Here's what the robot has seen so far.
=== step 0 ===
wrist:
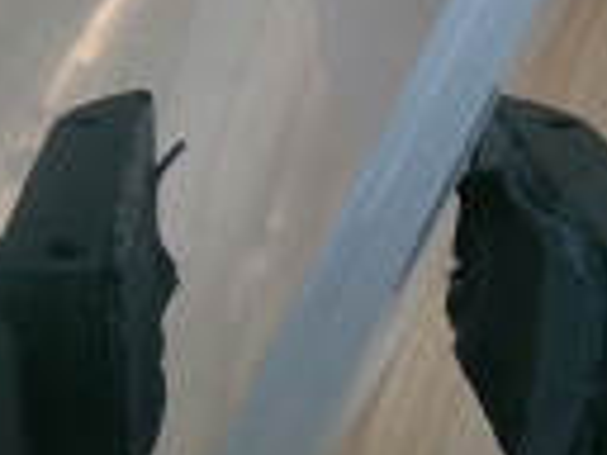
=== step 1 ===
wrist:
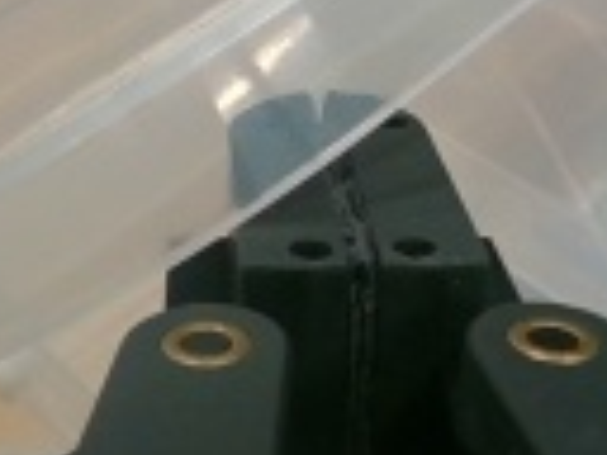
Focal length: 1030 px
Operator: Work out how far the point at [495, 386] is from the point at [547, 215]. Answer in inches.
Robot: 11.3
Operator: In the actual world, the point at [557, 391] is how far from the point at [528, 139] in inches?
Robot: 12.2
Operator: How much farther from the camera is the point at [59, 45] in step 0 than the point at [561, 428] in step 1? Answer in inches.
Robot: 4.4
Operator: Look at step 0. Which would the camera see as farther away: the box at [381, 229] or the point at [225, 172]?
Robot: point at [225, 172]
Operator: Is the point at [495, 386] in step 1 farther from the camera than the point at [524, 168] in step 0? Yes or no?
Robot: No
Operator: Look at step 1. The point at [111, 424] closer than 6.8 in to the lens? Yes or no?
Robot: Yes
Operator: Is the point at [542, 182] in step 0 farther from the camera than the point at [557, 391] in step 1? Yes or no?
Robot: Yes
